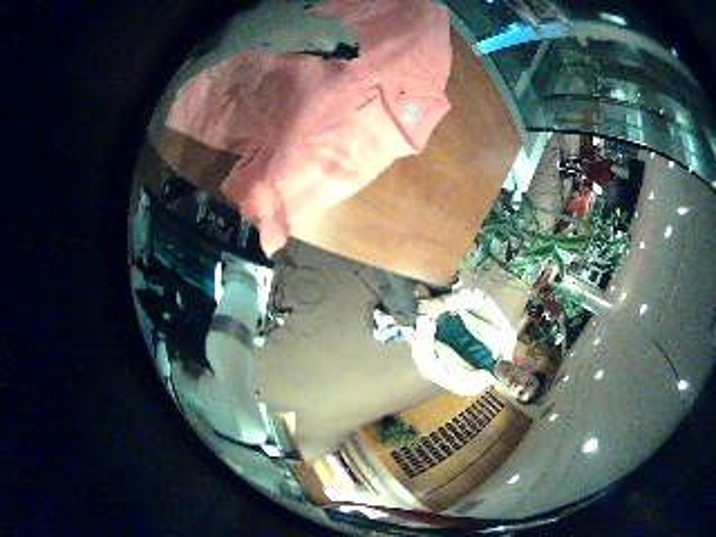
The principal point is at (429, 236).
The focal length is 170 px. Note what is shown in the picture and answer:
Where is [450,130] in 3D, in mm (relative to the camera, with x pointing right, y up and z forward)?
(50, 249, 354)

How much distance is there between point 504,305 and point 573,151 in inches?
160.35

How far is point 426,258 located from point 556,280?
4.402 m

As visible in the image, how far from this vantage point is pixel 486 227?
2.254ft

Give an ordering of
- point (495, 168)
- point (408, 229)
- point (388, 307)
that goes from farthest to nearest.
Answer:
point (388, 307), point (495, 168), point (408, 229)

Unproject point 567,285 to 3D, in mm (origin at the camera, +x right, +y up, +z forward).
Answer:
(3495, -1244, 3413)

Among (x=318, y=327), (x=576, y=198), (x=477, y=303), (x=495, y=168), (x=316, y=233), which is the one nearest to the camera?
(x=316, y=233)

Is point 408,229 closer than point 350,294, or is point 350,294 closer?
point 408,229

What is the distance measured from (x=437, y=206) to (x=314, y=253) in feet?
3.081

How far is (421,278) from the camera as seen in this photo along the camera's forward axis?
466mm

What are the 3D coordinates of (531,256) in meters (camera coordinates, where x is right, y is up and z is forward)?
(0.375, -0.073, 0.559)

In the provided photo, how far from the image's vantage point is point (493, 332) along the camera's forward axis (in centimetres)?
79.7

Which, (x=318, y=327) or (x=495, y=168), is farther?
(x=318, y=327)

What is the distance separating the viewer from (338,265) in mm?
1059

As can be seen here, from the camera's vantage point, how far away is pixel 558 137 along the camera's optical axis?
2.541 m

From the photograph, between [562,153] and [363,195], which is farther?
[562,153]

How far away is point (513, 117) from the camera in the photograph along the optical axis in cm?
83.2

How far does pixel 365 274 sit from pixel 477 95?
1.240m

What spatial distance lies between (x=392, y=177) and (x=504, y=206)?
2.279 feet

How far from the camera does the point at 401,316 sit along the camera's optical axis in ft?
2.565

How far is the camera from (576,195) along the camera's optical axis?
363.5 cm

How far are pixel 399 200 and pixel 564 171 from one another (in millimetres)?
4522

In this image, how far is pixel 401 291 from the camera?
2.446ft
